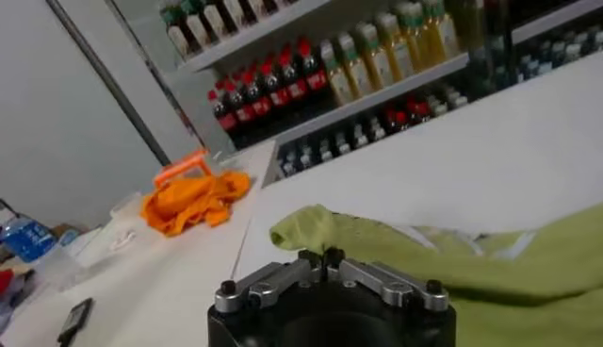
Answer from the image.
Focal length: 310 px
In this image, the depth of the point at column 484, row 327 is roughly 9.3 in.
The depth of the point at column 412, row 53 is 39.7 in.
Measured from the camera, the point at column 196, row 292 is 18.5 in away.
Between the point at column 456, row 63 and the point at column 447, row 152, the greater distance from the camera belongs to the point at column 456, row 63.
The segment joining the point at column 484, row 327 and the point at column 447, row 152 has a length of 11.7 in.
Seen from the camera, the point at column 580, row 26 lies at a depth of 42.5 in.
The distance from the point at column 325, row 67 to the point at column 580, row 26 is 35.8 in.
